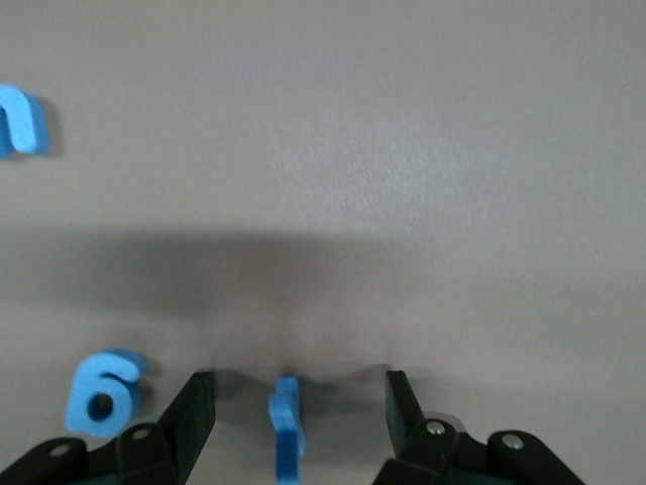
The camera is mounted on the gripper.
Measured from the camera, the surface at (55, 444) is 0.102 meters away.
As the crow flies, the thin blue letter located at (287, 427) to the surface at (423, 83) is 0.137 meters.
In this image, the depth of the thin blue letter located at (287, 427) is roughly 0.135 meters.
The distance between the lens and the surface at (404, 129) is 0.151 meters.
From the viewpoint of this photo, the surface at (423, 83) is 0.150 meters away.
